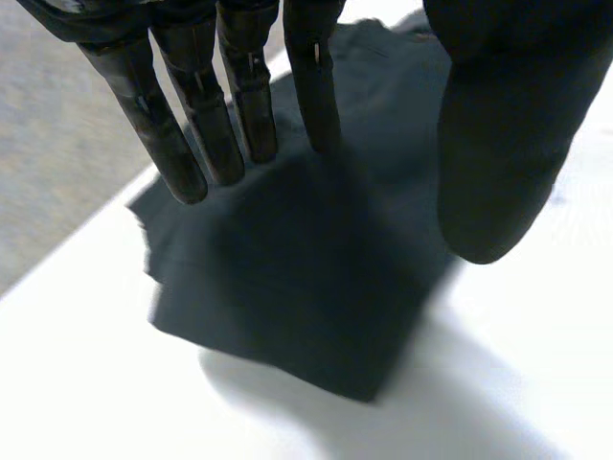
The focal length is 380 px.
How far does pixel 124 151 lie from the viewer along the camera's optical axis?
694 millimetres

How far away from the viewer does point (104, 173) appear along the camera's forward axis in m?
0.687

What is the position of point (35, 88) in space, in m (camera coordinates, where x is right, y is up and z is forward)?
(-0.437, 0.233, 0.599)

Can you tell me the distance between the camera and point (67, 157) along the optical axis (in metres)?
0.649

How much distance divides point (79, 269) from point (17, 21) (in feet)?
1.289

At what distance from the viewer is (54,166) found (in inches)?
25.23

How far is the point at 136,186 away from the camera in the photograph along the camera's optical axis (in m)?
0.672

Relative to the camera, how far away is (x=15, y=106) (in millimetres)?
592

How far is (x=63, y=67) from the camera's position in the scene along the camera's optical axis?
24.00 inches

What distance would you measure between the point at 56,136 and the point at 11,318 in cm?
31.1

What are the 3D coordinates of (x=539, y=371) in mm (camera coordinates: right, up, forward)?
(132, -79, 212)

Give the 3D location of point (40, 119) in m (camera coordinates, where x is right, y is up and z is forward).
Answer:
(-0.439, 0.188, 0.613)

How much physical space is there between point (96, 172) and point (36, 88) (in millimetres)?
155

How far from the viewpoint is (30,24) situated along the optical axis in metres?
0.574

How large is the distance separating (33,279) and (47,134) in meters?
0.241

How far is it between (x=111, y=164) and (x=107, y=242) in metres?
0.222

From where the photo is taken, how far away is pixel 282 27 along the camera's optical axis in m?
0.776
